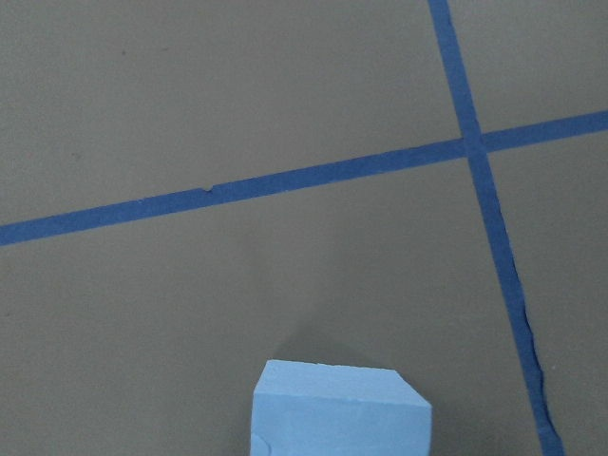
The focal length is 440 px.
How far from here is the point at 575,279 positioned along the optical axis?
21.4 cm

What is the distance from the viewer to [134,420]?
0.685ft

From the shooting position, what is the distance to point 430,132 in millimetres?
223

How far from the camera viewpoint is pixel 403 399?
15.1cm

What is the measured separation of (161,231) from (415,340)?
0.14 metres

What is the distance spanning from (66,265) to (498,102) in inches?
9.11

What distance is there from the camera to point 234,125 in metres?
0.22

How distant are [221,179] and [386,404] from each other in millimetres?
132

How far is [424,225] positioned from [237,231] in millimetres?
92

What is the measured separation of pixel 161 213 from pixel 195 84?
6.9cm

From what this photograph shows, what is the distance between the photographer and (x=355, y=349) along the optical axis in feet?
0.69

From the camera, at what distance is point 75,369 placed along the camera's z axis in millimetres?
212

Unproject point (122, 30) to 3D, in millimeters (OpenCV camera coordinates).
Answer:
(-95, -104, 231)

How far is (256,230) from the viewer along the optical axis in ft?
0.72

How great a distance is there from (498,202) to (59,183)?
219 mm

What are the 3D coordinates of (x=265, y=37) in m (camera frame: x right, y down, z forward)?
(-0.020, -0.100, 0.230)

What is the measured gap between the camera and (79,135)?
0.735 ft

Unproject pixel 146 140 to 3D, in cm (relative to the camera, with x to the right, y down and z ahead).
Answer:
(-8.0, -4.6, 22.4)
